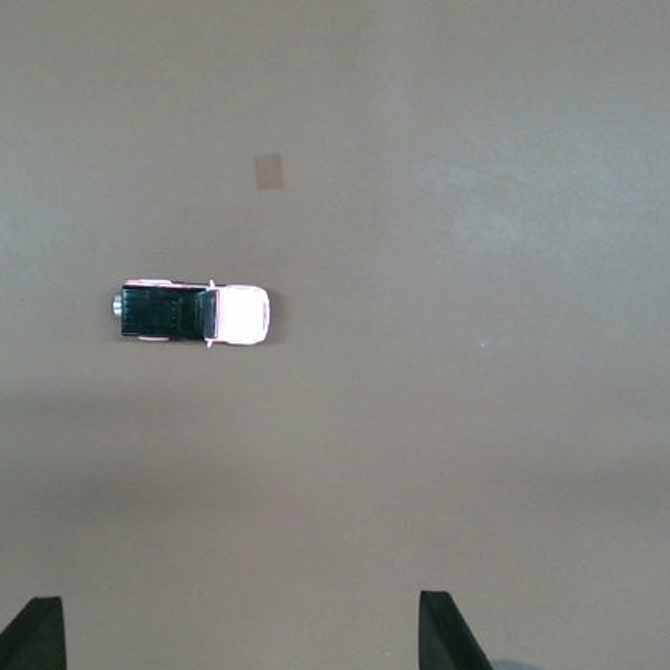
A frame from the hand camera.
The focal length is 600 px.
| the car grip opening | 1.9 in |
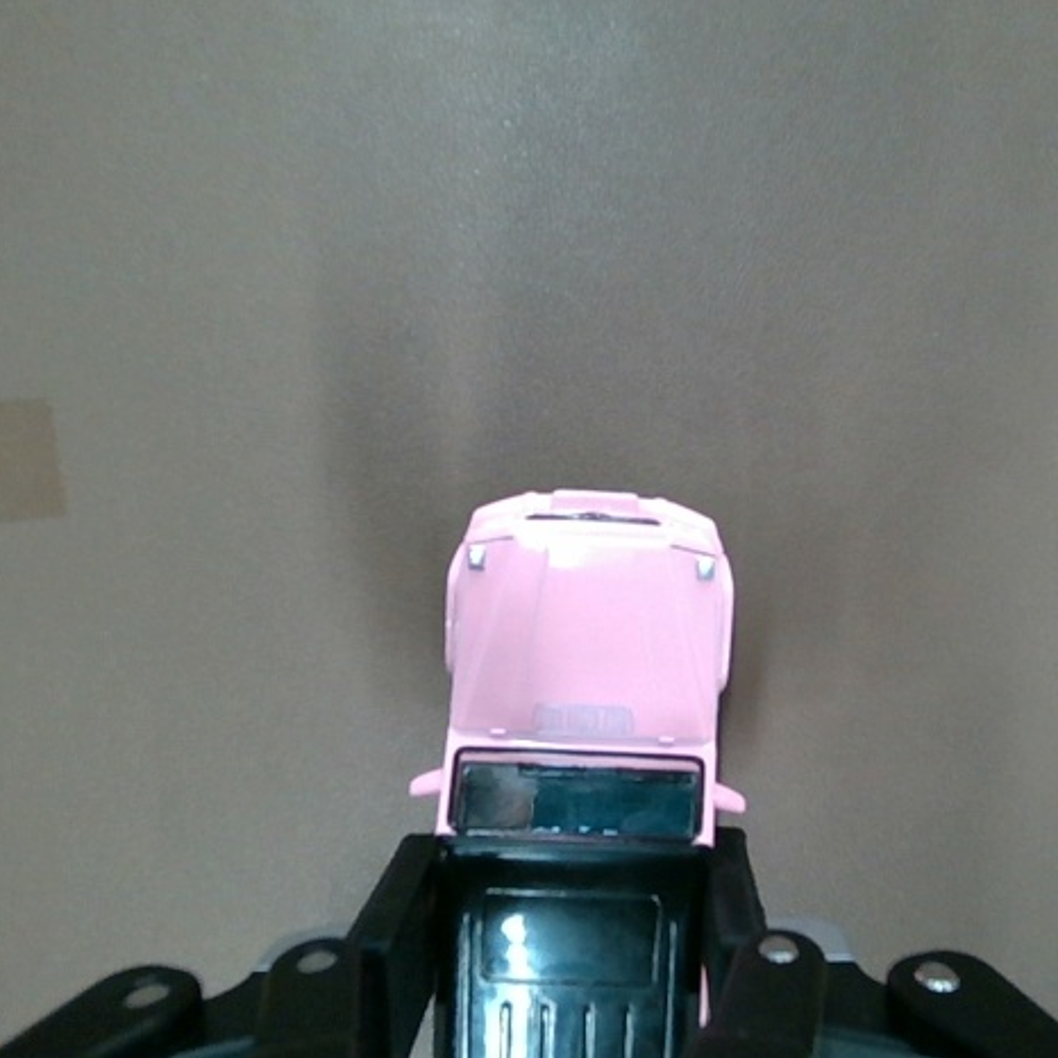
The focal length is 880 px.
| the pink jeep toy located at x=589, y=598 grip opening | 1.8 in |
